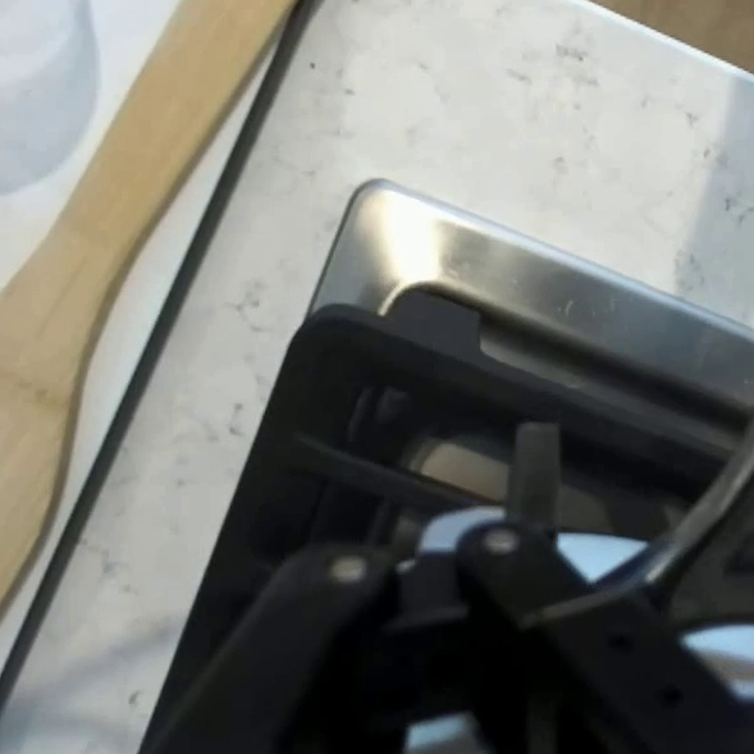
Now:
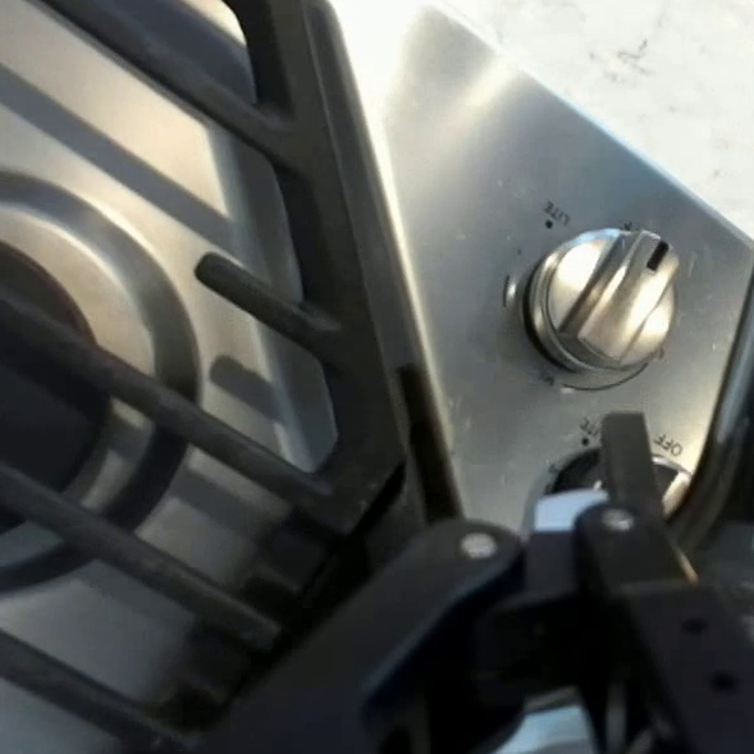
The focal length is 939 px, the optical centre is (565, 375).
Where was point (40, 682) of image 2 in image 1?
out of view
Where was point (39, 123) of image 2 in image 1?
hidden
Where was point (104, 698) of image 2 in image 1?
out of view
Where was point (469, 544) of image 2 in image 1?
on the gripper
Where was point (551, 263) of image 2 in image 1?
out of view
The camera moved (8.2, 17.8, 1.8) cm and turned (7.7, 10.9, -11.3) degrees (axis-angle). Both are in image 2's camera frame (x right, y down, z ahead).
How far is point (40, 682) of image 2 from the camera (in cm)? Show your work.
Same point in image 1: out of view, so can't triangulate
Depth by eye ≈ 22.9 cm
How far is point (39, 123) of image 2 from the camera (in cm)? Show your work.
Same point in image 1: hidden, so can't triangulate
Depth by eye ≈ 27.9 cm
